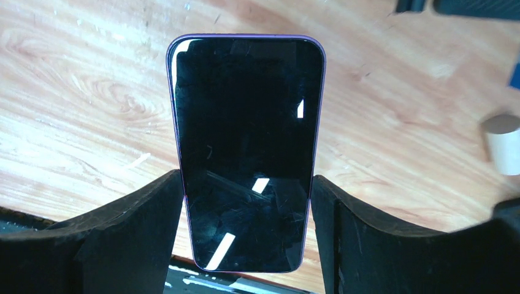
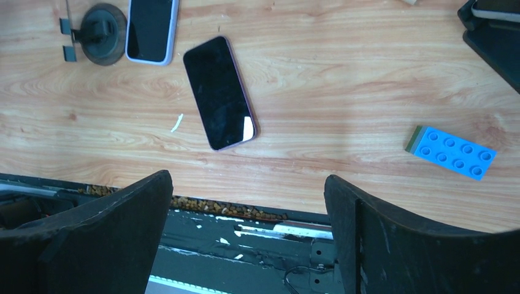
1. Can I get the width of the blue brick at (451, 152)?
About 1.3 inches.
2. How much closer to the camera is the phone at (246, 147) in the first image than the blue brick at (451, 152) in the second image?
5.1 inches.
